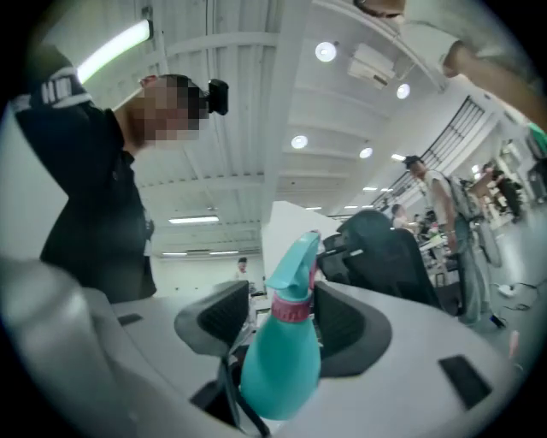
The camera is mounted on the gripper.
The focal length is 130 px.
1. how far is point column 347, row 168 from point column 267, row 227 in real life
Measure in meters.
4.71
2. What's farther from the viewpoint: the pink collar at pixel column 291, row 309 or point column 308, row 109?
point column 308, row 109
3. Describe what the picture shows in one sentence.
A fisheye view from a gripper shows a teal spray bottle with a pink collar between two dark gripper fingers, with several people and a black chair in a bright, white-ceilinged room.
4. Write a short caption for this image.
Gripper holding a teal spray bottle
5. Which object lies further away from the lens, point column 239, row 135 or point column 267, row 227?
point column 267, row 227
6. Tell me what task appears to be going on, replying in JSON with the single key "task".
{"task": "grasping a spray bottle with a gripper"}
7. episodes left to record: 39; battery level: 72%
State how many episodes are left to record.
There are 39 episodes left to record.
